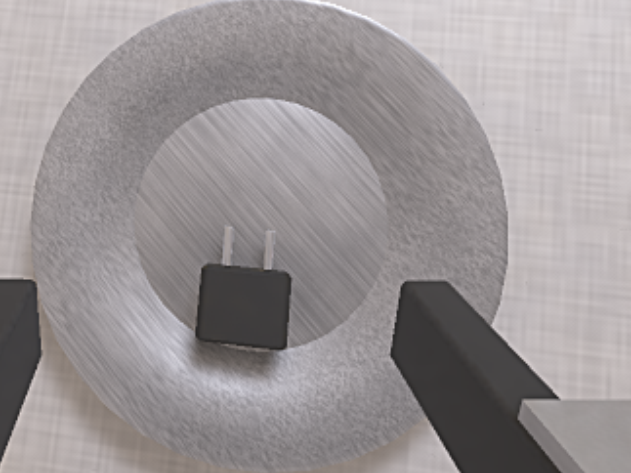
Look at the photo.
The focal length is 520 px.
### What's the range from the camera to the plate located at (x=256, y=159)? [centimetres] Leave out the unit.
26

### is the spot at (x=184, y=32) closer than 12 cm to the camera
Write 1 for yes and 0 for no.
0

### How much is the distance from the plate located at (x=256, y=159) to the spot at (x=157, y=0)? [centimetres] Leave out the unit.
10

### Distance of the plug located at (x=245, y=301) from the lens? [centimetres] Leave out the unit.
23

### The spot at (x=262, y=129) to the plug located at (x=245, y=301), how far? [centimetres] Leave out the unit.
9

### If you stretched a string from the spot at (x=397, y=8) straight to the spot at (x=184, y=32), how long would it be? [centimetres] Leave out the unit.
11

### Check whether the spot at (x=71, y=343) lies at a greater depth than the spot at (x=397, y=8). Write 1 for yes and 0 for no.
0

